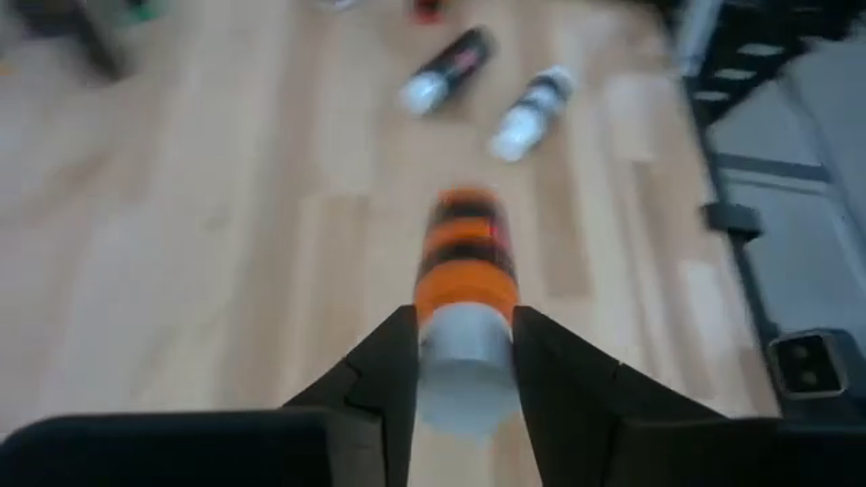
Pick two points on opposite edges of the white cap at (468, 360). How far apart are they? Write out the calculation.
True size ≈ 3.2 cm
Edge pixels: (468, 303), (468, 434)
Apparent size = 434 - 303 = 131 px
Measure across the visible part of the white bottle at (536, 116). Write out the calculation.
True size ≈ 3.3 cm
Edge pixels: (517, 102), (549, 126)
Apparent size = √((549 - 517)² + (126 - 102)²) = 40 px
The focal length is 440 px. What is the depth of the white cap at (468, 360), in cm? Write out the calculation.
Depth = focal length · true size / apparent size = 440 · 3.2 / 131 = 10.7 cm
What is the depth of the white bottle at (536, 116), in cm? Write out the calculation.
Depth = focal length · true size / apparent size = 440 · 3.3 / 40 = 36.3 cm
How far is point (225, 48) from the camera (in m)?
0.36
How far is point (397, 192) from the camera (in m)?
0.34
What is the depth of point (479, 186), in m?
0.36
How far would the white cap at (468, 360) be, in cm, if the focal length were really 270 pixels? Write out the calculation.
Depth = focal length · true size / apparent size = 270 · 3.2 / 131 = 6.6 cm
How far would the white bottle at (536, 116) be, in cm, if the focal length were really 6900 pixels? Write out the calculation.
Depth = focal length · true size / apparent size = 6900 · 3.3 / 40 = 569.2 cm
